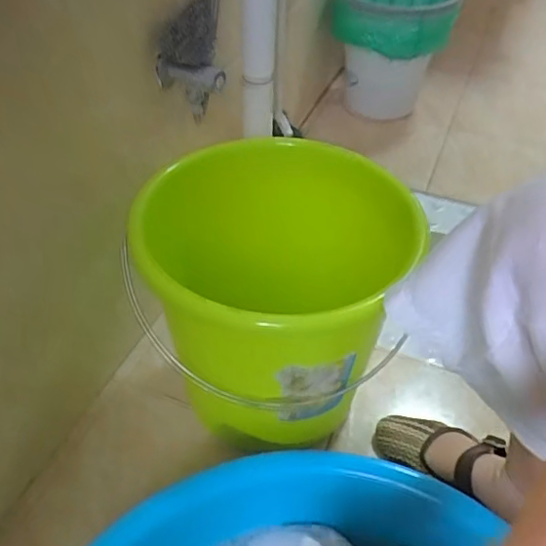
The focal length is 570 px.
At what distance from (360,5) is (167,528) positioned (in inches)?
37.78

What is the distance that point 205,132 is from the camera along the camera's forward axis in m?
0.927

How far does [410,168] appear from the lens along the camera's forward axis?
1.266 m

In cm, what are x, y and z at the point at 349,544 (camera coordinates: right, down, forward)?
(7.6, 27.0, 56.1)

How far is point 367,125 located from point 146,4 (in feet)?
2.504

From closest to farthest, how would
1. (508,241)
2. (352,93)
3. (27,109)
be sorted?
1. (508,241)
2. (27,109)
3. (352,93)

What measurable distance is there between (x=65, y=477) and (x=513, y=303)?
593mm

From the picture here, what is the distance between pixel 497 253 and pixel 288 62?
0.951 m

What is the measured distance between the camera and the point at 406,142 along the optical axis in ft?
4.216

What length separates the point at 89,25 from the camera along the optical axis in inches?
22.28

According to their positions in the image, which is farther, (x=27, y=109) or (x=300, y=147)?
(x=300, y=147)

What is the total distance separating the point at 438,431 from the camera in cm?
71.8

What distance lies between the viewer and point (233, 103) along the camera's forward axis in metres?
0.903

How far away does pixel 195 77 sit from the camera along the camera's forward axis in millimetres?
706

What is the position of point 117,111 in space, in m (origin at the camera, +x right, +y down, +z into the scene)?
(-0.181, -0.188, 0.658)

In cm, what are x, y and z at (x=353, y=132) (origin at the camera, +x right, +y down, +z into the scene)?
(18.6, -32.6, 130.8)

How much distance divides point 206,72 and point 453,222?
637mm

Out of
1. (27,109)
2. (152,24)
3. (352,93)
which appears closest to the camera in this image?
(27,109)

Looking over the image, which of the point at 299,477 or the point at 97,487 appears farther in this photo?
the point at 97,487

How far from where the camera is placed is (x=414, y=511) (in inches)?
21.17

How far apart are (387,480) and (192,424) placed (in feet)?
1.005

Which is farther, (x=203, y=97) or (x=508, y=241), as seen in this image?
(x=203, y=97)

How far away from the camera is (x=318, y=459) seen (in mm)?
542
